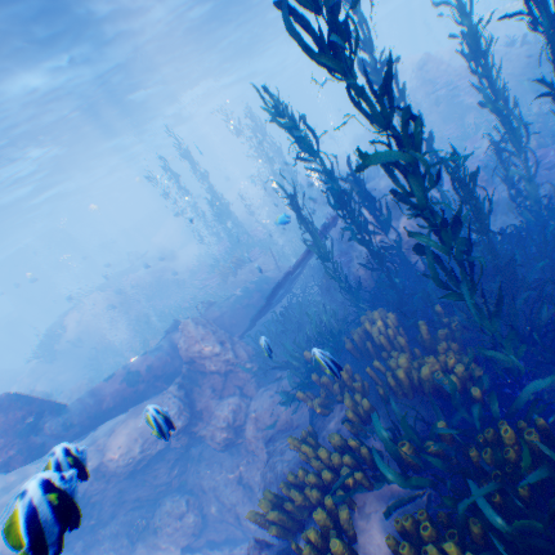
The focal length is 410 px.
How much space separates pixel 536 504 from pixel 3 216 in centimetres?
4626

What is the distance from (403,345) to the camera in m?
6.99

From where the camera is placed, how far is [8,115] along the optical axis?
70.1ft

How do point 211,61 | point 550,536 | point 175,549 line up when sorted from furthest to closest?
point 211,61, point 175,549, point 550,536

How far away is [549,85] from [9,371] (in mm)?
38374

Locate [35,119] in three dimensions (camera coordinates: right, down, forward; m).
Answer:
(-12.62, -8.33, 23.71)

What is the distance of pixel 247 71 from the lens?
4468 centimetres

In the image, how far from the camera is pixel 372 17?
203 ft

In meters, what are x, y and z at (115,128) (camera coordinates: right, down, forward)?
(-12.59, -11.77, 34.75)

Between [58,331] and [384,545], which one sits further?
[58,331]

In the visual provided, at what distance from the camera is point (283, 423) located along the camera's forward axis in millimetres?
9530

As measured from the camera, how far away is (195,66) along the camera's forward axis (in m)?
31.8

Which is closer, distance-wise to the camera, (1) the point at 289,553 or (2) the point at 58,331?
(1) the point at 289,553

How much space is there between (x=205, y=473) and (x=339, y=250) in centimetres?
867

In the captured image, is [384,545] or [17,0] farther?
[17,0]

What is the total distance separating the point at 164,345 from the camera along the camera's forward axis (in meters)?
13.9

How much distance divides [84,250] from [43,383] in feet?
105

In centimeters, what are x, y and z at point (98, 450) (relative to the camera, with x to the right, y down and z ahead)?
(-534, 529, 1308)

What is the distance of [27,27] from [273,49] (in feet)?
102

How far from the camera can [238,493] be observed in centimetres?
1131

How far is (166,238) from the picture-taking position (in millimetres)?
47709

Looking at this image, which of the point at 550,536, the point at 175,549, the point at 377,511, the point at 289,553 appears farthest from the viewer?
the point at 175,549

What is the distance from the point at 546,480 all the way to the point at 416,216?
10.6ft
